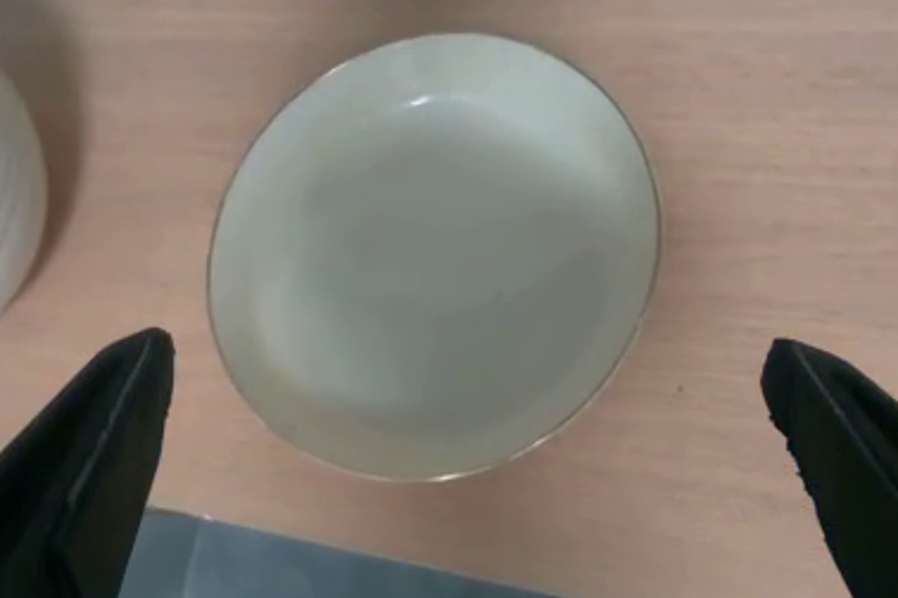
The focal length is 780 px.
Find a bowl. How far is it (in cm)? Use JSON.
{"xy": [433, 255], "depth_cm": 27.7}
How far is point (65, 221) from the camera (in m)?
0.339
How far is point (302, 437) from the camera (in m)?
0.256
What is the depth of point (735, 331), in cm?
24.0
